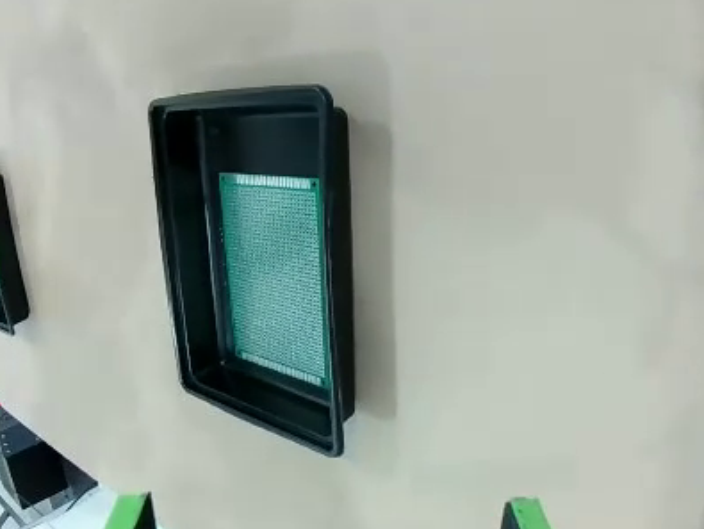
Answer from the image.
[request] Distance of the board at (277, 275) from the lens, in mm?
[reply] approx. 364 millimetres
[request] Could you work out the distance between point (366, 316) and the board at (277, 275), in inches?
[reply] approx. 2.6 inches
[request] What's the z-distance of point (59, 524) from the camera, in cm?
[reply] approx. 81.1 centimetres
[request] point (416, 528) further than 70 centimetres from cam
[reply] no
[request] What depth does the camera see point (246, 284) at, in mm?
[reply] approx. 385 millimetres
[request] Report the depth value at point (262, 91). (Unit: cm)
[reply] approx. 29.7 centimetres
